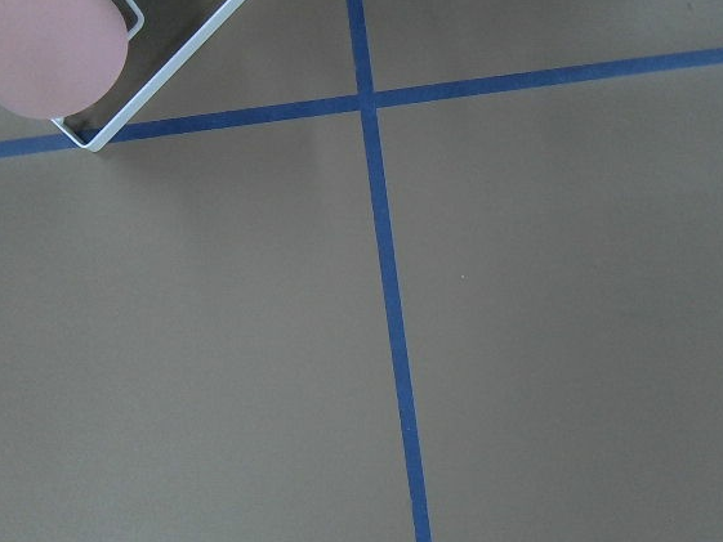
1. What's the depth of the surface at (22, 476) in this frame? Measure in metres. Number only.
0.377
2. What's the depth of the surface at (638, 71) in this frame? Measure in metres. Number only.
0.371
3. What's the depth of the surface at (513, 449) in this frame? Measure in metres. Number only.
0.377
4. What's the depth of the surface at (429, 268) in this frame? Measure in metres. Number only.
0.374
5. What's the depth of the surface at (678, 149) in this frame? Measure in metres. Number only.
0.372
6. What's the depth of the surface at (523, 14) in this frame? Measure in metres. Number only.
0.370
